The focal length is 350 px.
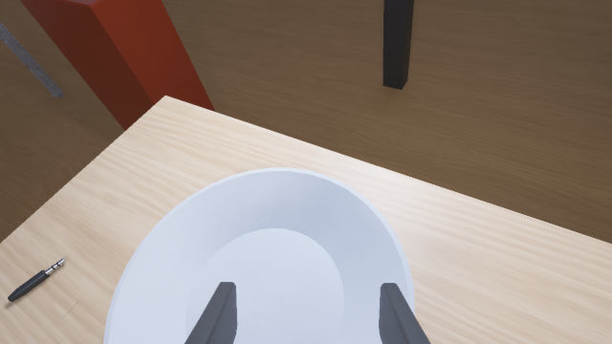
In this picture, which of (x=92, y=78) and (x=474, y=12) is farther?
(x=474, y=12)

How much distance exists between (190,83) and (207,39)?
1.18 metres

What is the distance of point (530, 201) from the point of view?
112.4cm

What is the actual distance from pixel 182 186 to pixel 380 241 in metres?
0.16

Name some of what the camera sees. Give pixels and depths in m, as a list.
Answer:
- plug (34, 281): 0.236 m
- plate (275, 259): 0.219 m

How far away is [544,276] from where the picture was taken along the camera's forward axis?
0.19 meters

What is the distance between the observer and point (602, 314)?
176mm

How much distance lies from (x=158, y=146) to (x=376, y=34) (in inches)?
69.17

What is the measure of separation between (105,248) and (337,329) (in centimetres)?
17.5

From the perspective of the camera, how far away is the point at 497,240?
208 mm

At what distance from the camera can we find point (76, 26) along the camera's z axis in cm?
86.3

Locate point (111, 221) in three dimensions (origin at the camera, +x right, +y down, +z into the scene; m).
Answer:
(-0.148, 0.037, 0.265)

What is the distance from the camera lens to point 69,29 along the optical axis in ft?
2.95

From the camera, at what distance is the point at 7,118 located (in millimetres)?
1921

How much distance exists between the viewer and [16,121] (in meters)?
1.88

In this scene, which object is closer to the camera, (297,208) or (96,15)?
(297,208)

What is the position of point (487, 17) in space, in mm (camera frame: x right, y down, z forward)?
(922, -786, 1774)
